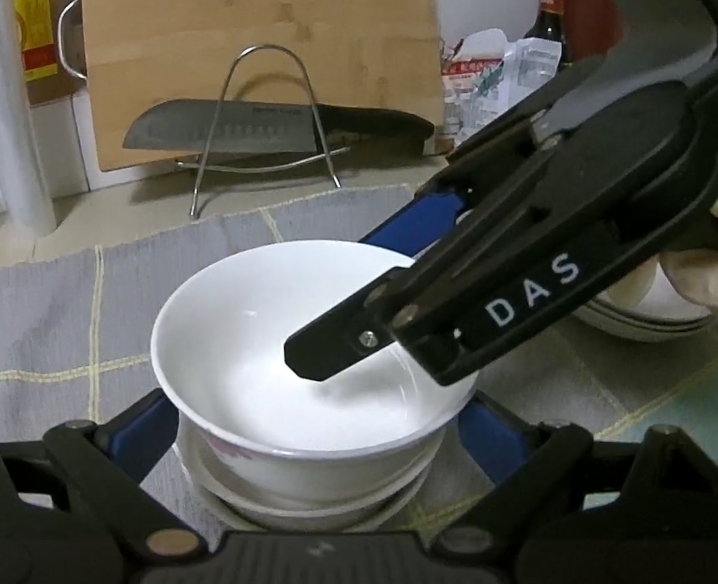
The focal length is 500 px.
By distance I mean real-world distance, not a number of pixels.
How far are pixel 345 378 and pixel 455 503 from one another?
0.095m

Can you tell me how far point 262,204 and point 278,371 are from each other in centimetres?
29.2

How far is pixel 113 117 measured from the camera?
14.93 inches

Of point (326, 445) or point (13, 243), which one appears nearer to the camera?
point (326, 445)

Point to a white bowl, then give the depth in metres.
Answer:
[259, 309], 0.201 metres

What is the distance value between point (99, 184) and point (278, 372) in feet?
1.321

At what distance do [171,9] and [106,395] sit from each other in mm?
331

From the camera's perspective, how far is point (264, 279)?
20.1 cm

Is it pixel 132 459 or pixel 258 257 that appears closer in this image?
pixel 132 459

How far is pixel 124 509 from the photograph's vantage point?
6.4 centimetres

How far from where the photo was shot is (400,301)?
0.389ft

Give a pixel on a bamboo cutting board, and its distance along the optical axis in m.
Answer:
(259, 27), 0.408 m

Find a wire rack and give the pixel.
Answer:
(215,135)

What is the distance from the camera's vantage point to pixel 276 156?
47.5 centimetres

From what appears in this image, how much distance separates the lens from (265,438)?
17.9 cm

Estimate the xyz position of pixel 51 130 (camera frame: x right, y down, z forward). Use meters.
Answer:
(-0.312, -0.164, 0.421)

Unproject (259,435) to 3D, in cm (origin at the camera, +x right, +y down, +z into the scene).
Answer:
(-3.7, 5.4, 18.0)

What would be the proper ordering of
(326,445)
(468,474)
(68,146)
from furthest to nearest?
(68,146) → (468,474) → (326,445)

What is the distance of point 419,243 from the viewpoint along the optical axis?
203 mm

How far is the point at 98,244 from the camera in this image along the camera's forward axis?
40.0 cm
